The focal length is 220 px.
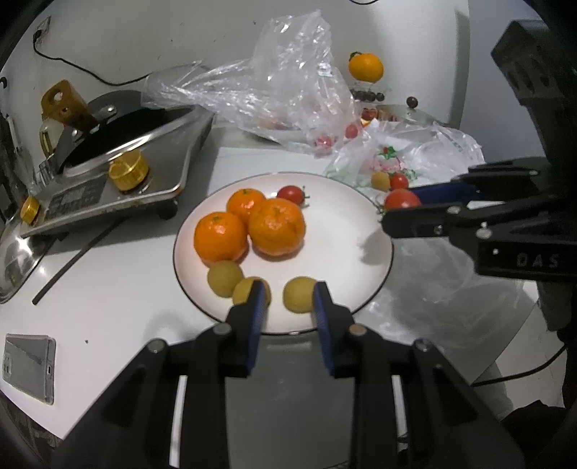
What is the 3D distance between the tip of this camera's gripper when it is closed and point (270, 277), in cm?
3.9

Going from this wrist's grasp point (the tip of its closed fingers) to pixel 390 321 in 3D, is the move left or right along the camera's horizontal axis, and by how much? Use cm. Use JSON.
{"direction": "right", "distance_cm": 7.4}

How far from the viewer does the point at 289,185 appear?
22.1 cm

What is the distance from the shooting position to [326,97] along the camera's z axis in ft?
1.065

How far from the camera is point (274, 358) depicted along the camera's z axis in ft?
0.422

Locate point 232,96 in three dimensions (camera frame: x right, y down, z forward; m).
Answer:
(-0.099, -0.244, 0.334)

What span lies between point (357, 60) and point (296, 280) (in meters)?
0.589

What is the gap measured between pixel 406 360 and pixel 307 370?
0.078m

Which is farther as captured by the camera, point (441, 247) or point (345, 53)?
point (345, 53)

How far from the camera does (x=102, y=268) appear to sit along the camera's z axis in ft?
0.597

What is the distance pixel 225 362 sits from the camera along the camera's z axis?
6.7cm

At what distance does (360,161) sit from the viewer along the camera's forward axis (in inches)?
10.59

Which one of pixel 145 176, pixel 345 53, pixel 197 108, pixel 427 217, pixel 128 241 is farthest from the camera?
pixel 345 53

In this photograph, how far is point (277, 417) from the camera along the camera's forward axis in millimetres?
98

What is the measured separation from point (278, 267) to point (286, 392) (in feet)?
0.315

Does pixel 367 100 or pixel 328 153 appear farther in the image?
pixel 367 100

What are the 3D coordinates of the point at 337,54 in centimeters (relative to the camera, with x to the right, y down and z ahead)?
(15.2, -53.4, 48.9)

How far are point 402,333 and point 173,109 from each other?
443mm

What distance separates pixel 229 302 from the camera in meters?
0.142

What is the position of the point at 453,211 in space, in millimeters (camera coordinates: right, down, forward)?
(81, -11, 84)

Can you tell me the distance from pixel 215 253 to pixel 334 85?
356mm

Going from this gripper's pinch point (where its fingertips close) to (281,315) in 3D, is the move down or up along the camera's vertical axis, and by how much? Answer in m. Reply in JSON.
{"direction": "down", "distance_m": 0.019}

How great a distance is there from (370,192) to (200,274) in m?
0.218

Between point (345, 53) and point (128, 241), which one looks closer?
point (128, 241)

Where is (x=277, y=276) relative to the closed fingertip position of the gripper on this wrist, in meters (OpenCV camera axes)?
(-0.007, -0.001, 0.038)

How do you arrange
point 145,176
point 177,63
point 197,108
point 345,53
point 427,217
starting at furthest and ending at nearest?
point 345,53, point 177,63, point 197,108, point 145,176, point 427,217

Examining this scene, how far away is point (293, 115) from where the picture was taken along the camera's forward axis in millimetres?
329
